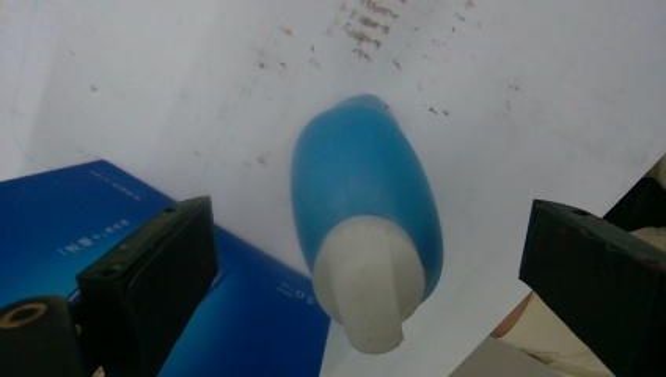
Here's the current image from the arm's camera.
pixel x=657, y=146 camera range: 0.261 metres
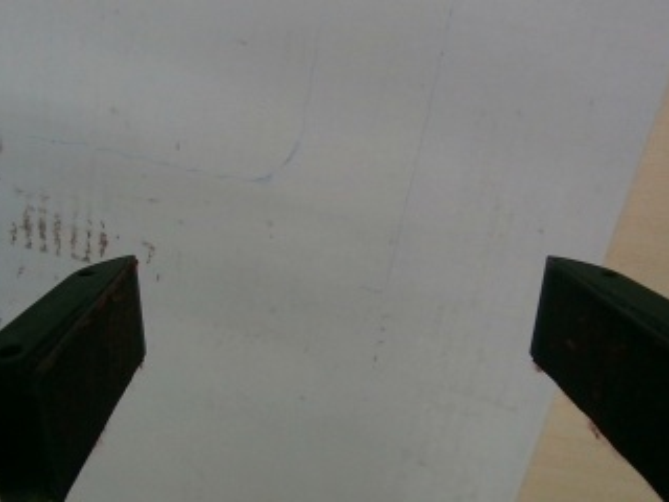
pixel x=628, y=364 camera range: 0.075 metres
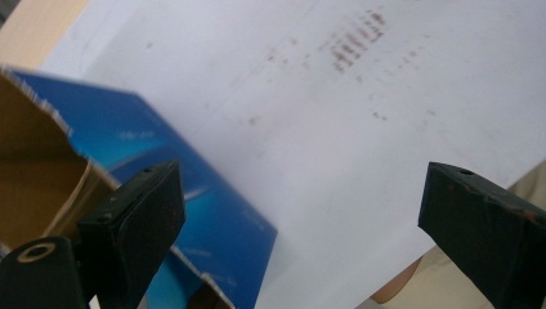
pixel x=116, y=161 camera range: 0.198 metres
